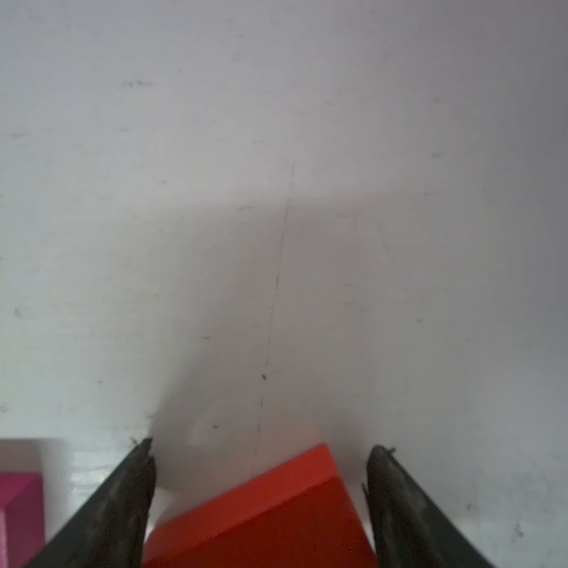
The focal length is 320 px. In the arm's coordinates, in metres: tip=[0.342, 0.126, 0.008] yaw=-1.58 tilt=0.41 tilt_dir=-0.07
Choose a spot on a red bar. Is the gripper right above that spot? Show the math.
Red bar: pixel (270, 510)
Where the gripper would land: (268, 467)
Gap right in the image ≈ -0.001 m
Gap up in the image ≈ -0.003 m
Image right, in the arm's axes = (cos(yaw), sin(yaw)) = (cos(-1.58), sin(-1.58)) = (-0.009, -1.000)
Image up, in the arm's axes = (-sin(yaw), cos(yaw)) = (1.000, -0.009)
Move = gap right · image right + gap up · image up = -0.001 · (-0.009, -1.000) + (-0.003) · (1.000, -0.009) = (-0.003, 0.001) m
Target = tip + move = (0.342, 0.126) + (-0.003, 0.001) = (0.339, 0.127) m
Distance to move = √((-0.003)² + 0.001²) = 0.003 m
Lined up (within 0.02 m)? 0.003 < 0.02, so yes
